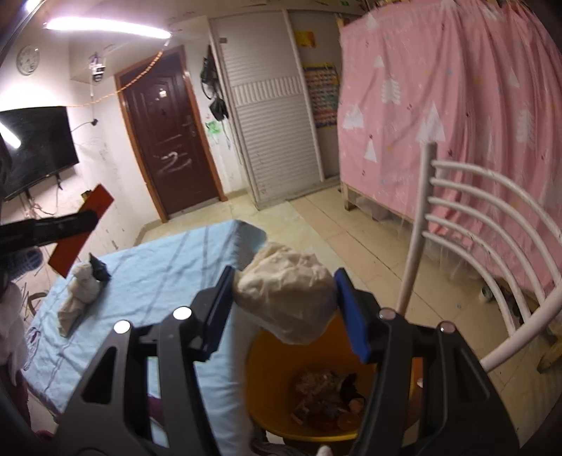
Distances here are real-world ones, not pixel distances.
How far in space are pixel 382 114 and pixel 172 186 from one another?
2.395 m

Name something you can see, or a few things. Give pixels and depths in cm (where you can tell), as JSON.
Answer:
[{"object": "white slatted chair", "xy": [467, 224]}, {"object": "yellow bin", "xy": [260, 400], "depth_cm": 25.0}, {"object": "TV", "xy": [35, 147]}, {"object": "crumpled cream paper wad", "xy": [286, 298], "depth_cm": 9.2}]

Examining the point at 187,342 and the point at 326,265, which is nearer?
the point at 187,342

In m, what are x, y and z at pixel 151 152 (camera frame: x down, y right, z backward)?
(-0.837, -1.612, -2.164)

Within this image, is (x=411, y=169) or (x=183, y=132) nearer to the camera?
(x=411, y=169)

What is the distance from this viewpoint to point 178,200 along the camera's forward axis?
2.521m

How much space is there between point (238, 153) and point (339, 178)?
3.727ft

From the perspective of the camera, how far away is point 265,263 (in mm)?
105

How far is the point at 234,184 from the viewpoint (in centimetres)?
265.9

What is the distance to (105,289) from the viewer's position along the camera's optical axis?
0.284m

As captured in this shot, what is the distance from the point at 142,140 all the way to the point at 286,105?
1737mm

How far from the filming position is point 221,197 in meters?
2.648

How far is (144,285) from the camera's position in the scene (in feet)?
0.925

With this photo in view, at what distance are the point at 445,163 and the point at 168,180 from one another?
273.4 centimetres

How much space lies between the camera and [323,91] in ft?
6.311

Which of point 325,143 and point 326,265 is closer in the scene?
point 326,265

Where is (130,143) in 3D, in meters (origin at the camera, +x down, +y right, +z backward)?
(-0.920, -1.830, -1.979)

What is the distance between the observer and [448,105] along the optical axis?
27.21 inches
